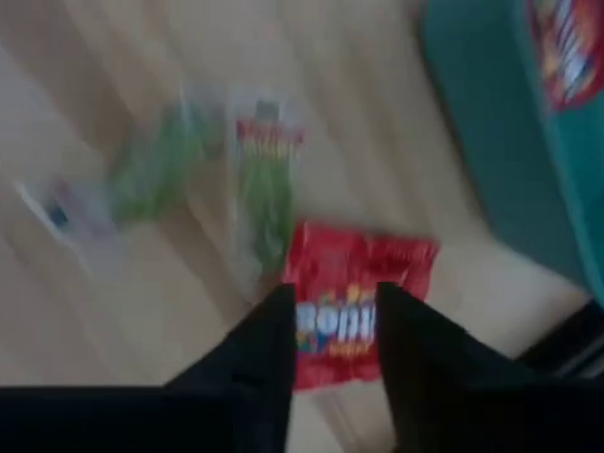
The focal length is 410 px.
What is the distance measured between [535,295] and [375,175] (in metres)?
0.123

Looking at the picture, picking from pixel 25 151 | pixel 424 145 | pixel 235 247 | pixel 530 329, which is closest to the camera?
pixel 25 151

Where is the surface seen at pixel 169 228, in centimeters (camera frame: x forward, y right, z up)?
(15.3, -5.0, -0.1)

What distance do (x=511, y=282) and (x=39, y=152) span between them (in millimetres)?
223

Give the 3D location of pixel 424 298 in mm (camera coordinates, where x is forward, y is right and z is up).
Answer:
(198, 59, -35)

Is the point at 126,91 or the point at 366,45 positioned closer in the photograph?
the point at 126,91

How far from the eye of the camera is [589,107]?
20.8 cm

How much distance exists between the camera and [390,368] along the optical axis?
0.087 m

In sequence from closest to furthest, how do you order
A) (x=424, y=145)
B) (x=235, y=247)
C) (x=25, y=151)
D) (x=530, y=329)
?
(x=25, y=151) < (x=235, y=247) < (x=424, y=145) < (x=530, y=329)

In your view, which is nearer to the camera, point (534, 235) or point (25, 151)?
point (25, 151)

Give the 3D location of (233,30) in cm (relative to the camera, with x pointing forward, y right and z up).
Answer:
(14.8, -2.5, 7.1)

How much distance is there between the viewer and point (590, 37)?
17.5cm

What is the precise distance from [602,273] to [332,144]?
0.132m

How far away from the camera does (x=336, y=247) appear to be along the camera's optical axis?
0.167m

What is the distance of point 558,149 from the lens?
13.5 cm

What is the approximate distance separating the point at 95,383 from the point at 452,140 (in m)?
0.183

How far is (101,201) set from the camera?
0.469 feet

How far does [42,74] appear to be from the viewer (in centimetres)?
13.0

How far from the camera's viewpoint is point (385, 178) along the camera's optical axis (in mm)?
181

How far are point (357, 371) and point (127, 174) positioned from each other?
0.125 meters

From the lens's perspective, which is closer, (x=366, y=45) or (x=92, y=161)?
(x=92, y=161)

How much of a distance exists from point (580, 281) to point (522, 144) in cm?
6.2

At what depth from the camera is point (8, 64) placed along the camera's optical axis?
0.127 metres
